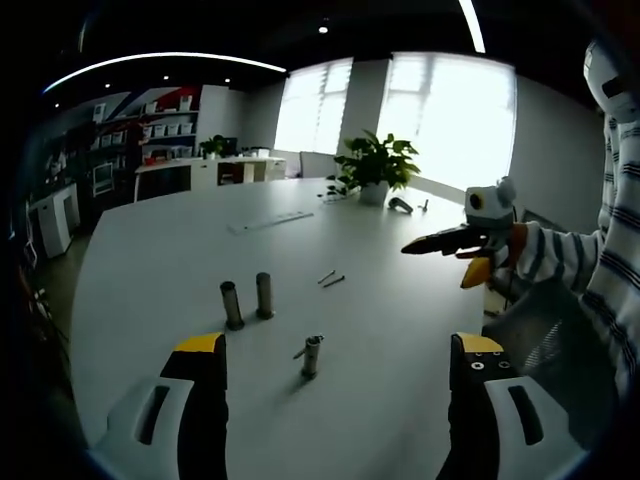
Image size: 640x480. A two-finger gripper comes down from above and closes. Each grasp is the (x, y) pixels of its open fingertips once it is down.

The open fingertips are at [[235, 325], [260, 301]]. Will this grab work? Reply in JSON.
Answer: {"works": false, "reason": "misses"}

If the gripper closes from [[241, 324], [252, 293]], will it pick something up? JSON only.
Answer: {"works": false, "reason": "slips"}

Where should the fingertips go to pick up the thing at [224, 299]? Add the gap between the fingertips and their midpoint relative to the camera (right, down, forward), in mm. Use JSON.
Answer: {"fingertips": [[215, 307], [246, 303]], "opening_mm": 41, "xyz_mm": [-128, 77, 233]}

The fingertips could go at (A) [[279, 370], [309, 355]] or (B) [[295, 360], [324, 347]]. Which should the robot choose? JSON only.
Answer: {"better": "B", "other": "finger_hits_object"}

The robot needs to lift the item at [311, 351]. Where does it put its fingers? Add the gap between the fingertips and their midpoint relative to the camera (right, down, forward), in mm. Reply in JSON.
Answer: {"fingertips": [[302, 338], [324, 377]], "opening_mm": 53, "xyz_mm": [-22, 114, 191]}

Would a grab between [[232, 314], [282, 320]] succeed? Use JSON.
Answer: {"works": false, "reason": "misses"}

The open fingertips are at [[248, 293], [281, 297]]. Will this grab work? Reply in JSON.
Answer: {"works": true}

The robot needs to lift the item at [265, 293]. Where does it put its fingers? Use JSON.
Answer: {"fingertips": [[252, 290], [277, 300]]}

